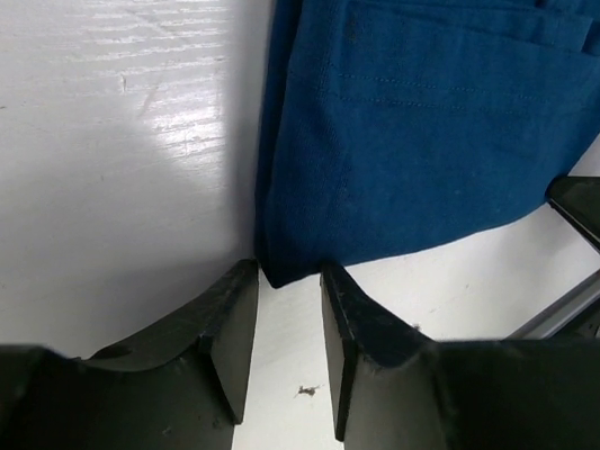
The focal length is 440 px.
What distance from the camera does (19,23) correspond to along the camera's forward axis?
0.089 m

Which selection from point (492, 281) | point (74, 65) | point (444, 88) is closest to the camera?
point (74, 65)

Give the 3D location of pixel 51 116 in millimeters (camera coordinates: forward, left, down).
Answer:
(99, 56, -25)

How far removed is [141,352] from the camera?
0.074 meters

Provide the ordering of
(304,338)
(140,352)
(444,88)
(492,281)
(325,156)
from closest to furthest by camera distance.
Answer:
(140,352) → (325,156) → (444,88) → (304,338) → (492,281)

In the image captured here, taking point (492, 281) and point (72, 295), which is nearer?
point (72, 295)

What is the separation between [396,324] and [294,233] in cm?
6.4

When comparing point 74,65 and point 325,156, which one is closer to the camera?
point 74,65

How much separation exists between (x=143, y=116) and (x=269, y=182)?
4.4 centimetres

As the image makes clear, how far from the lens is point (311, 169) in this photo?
0.460 ft

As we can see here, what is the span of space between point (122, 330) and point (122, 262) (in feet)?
0.075

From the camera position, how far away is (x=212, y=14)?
4.38 inches

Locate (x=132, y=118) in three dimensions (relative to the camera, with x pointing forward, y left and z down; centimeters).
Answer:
(11.0, 4.2, -2.7)

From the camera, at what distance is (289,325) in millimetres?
177

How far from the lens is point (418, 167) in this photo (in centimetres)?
17.2

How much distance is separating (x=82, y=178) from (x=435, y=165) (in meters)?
0.130

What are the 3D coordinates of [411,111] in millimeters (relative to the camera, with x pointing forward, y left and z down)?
(160, -41, -41)

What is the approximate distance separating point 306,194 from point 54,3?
0.083 meters

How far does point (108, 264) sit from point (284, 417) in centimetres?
11.9

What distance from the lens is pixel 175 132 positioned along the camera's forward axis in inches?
4.64

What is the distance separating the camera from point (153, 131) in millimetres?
114

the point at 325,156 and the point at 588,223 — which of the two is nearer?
the point at 325,156

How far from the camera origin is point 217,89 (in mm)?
120
